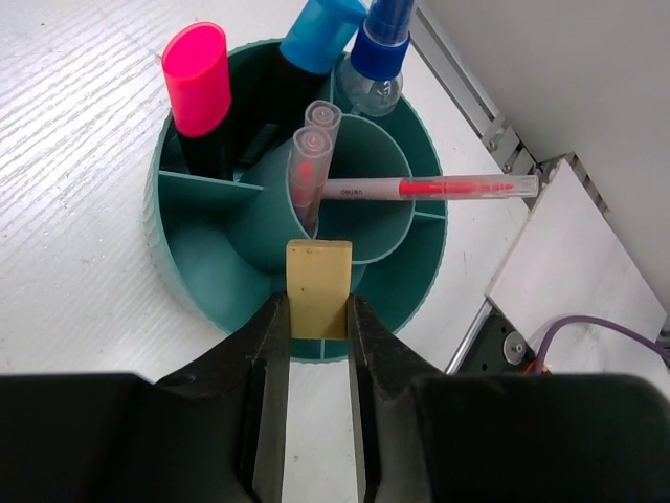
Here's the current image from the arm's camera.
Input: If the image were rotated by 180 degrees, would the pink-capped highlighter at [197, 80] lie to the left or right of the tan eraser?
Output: Right.
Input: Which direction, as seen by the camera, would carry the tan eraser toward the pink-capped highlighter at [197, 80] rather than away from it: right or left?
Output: Left.
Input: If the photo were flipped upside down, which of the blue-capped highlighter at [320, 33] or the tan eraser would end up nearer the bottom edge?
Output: The blue-capped highlighter.
